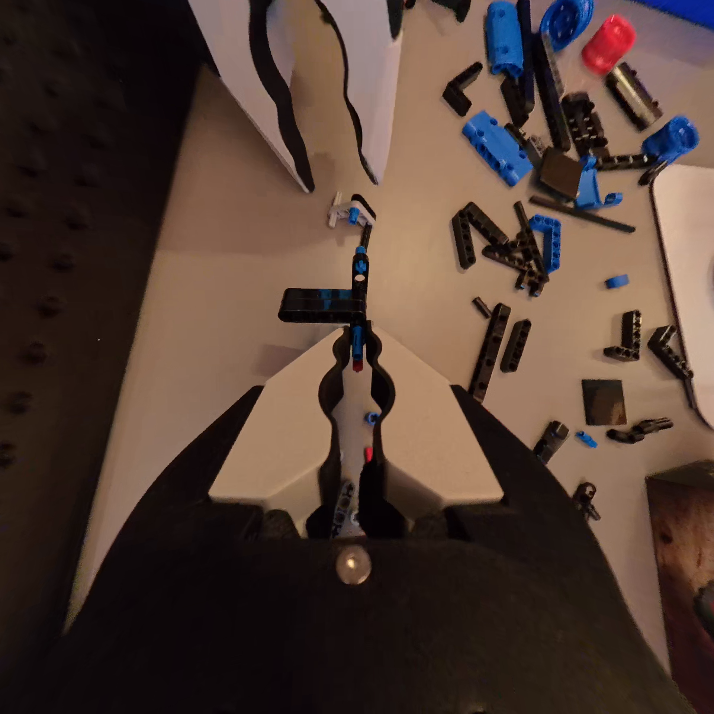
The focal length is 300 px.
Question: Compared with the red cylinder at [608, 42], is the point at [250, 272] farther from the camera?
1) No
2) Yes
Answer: 1

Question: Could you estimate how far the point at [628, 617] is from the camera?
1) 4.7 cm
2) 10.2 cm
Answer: 1

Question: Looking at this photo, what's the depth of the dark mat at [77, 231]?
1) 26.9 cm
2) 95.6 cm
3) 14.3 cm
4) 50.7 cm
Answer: 3

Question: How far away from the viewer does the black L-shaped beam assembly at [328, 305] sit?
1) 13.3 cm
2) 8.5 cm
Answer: 1

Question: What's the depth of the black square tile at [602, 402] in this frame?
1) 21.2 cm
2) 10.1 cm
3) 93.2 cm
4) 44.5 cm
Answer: 1

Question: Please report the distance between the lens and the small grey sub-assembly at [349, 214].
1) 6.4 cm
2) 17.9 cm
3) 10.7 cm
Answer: 2

